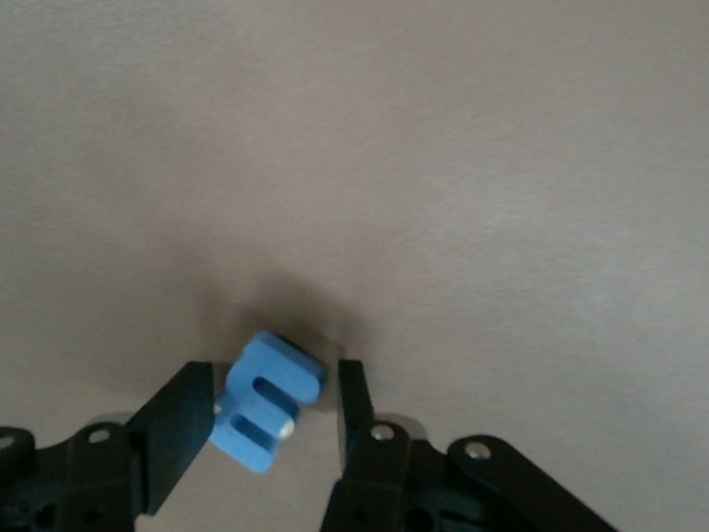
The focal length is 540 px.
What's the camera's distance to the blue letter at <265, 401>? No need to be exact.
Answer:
15 cm from the camera.
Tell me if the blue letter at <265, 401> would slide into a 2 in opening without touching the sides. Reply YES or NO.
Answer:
YES
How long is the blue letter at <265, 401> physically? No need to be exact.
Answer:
It's 3 cm long.
